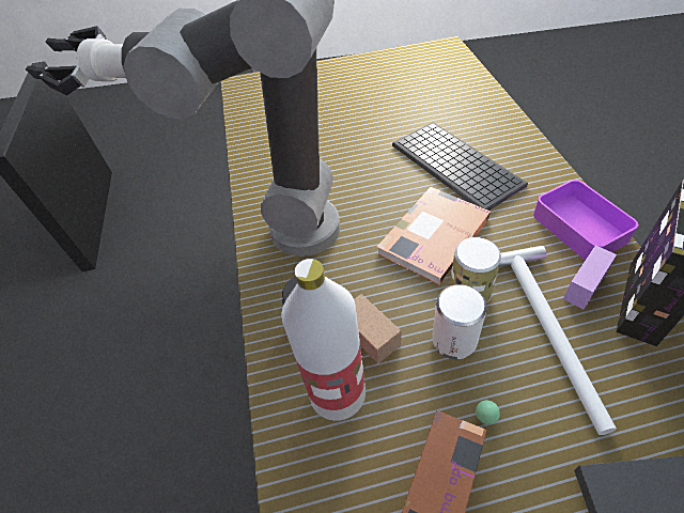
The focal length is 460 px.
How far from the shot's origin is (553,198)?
926mm

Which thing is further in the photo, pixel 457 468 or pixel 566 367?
pixel 566 367

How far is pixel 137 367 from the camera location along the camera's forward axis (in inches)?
65.42

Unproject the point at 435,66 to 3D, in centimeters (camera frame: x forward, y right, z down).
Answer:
(133.8, 27.4, -55.6)

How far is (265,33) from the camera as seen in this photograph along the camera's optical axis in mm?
584

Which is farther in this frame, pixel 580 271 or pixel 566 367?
pixel 580 271

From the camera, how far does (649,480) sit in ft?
1.900

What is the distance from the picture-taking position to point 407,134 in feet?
3.739

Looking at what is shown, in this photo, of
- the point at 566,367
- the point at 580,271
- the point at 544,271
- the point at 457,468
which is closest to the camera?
the point at 457,468

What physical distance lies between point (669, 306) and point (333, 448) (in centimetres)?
52.9

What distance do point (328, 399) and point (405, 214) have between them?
1.508 feet

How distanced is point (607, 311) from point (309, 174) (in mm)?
561

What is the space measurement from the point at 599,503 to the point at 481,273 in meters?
0.338

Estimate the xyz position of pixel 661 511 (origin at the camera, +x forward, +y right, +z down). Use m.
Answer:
(0.556, 0.395, 0.315)

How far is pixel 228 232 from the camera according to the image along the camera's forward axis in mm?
2057

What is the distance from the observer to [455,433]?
59.6 cm

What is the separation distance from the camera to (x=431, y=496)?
551mm
